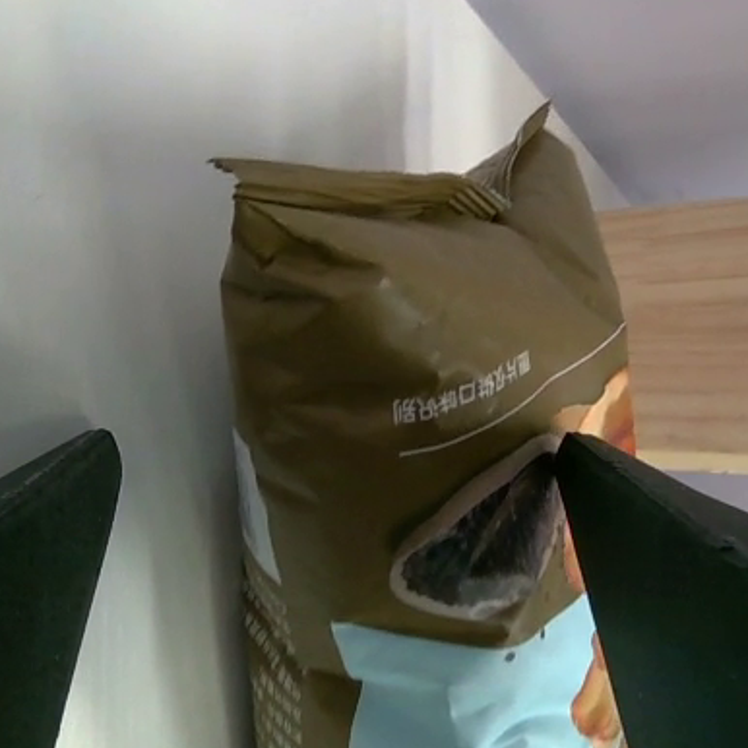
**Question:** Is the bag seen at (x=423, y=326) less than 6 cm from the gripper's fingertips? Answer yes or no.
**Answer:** yes

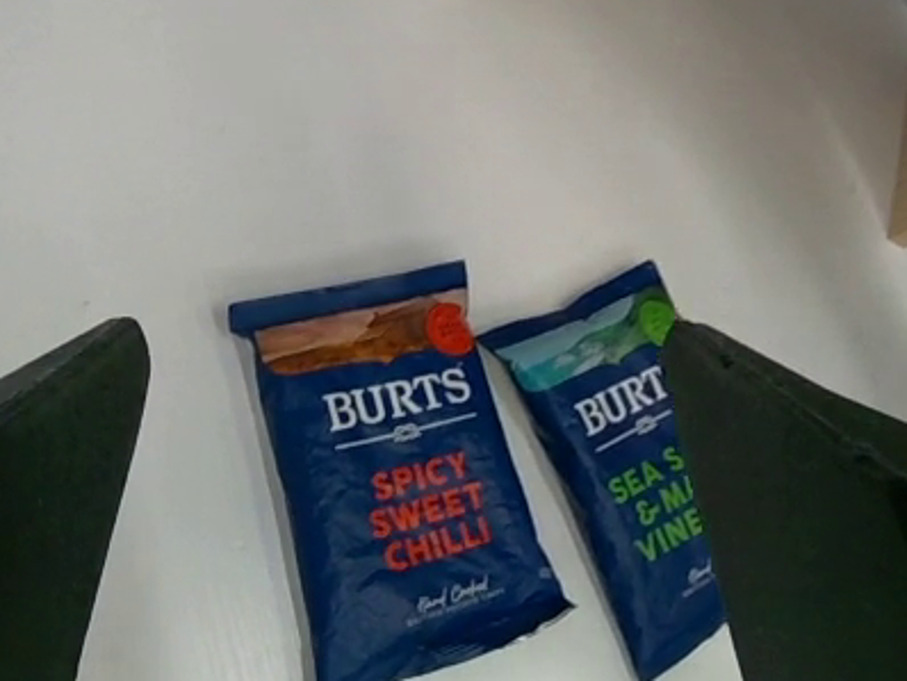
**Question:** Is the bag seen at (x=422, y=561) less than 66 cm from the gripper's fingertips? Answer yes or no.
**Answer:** yes

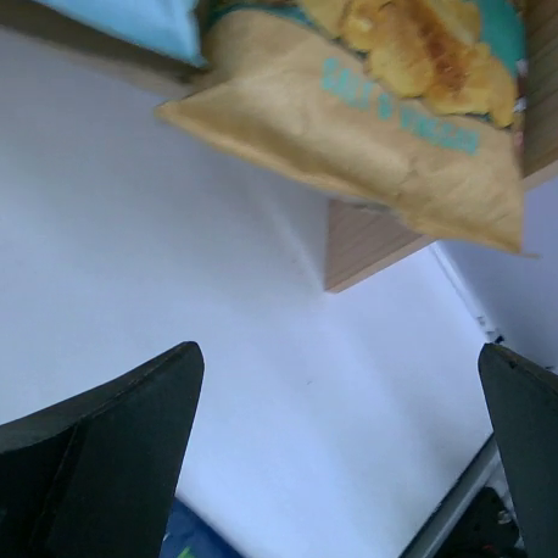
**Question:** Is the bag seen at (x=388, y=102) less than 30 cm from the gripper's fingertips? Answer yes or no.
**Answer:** yes

